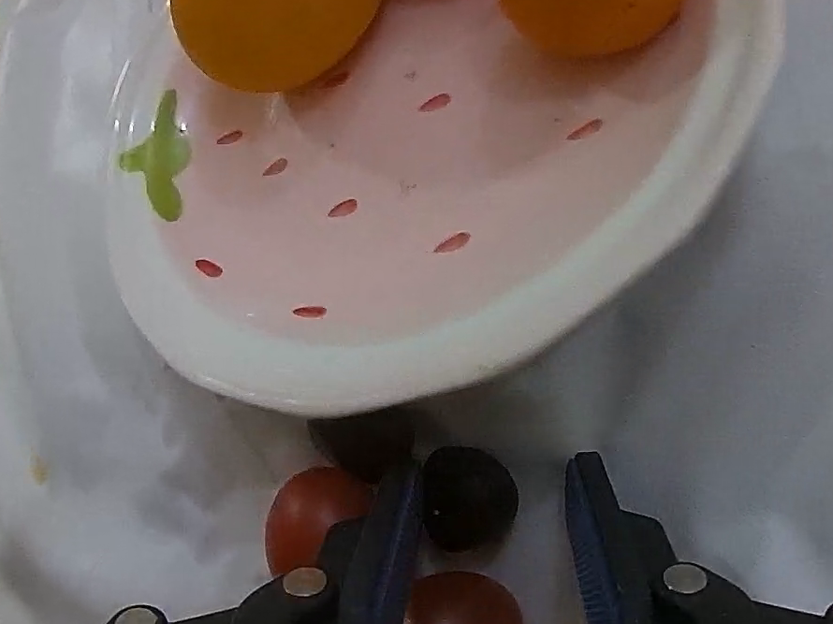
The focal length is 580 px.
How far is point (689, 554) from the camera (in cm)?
10.1
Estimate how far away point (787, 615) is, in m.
0.07
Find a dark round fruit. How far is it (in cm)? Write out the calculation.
Position in the image: (468, 488)
Edge pixels: (469, 448), (472, 550)
Span in the image = √((472 - 469)² + (550 - 448)²) = 102 px
True span ≈ 2.1 cm
Distance = focal length × true span / span in the image = 580 × 2.1 / 102 = 11.9 cm
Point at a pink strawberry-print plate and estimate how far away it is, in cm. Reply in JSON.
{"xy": [379, 235], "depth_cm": 13.9}
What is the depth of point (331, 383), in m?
0.11
